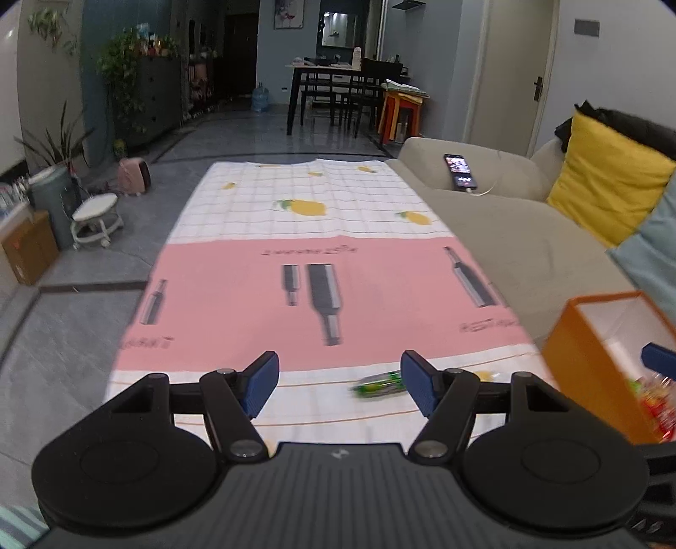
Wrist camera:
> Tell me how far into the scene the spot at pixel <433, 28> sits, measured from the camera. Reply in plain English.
It's about 2.059 metres away.
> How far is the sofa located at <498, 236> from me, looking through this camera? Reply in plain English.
0.677 metres, roughly.
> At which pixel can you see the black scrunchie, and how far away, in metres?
I'd need a view that shows the black scrunchie, and this one doesn't.
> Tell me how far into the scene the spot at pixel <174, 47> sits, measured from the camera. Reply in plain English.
Looks like 2.463 metres.
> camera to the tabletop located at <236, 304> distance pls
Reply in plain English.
0.436 metres, roughly.
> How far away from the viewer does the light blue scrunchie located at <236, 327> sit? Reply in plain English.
I can't answer that: there isn't a light blue scrunchie in the photo.
